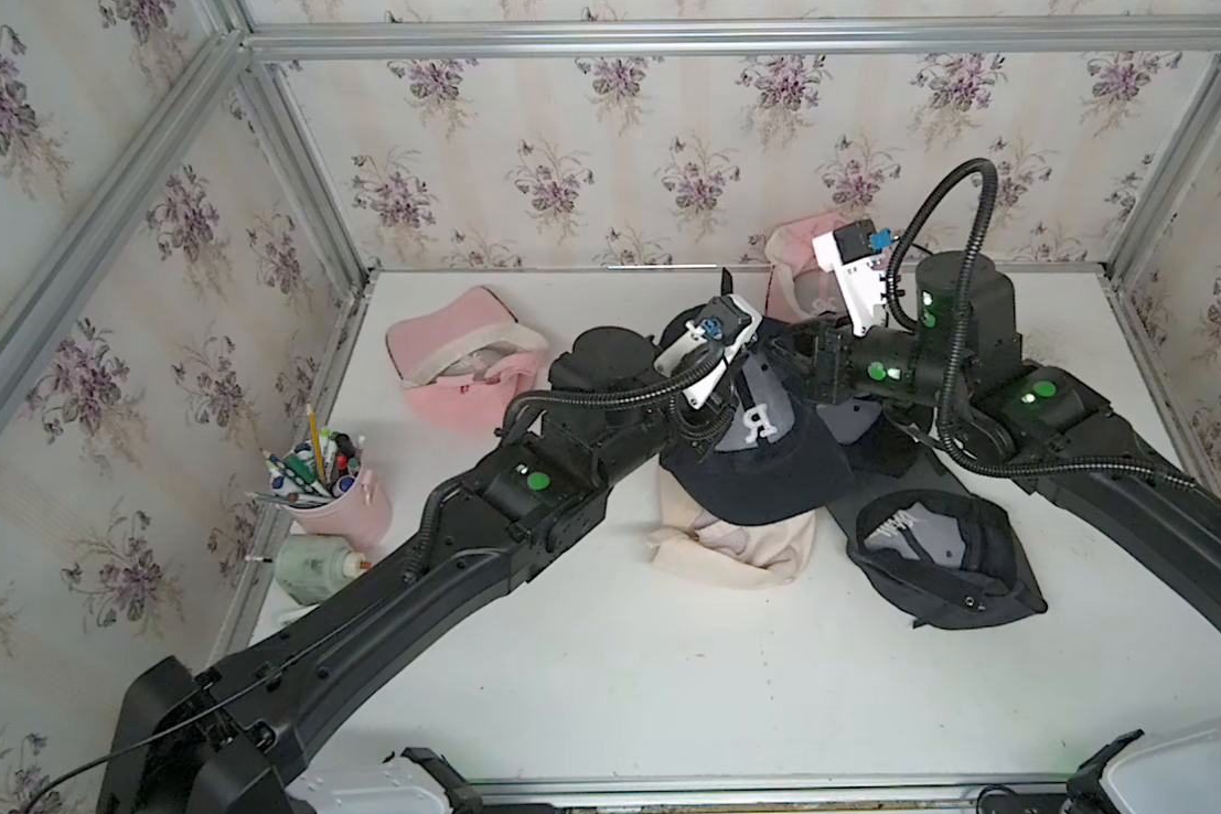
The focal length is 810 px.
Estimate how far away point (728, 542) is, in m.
0.939
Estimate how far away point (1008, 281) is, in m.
0.571
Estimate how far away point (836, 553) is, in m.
0.933
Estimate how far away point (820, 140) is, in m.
1.129
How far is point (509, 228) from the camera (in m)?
1.225
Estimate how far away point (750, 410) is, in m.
0.845
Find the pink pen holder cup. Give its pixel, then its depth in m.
(324, 484), 0.905 m
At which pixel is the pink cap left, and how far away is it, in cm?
(463, 364), 111.5 cm
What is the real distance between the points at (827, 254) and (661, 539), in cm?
37.8
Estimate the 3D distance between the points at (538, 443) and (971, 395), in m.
0.319
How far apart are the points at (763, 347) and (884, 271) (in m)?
0.130
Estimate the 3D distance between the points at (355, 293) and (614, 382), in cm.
88.3
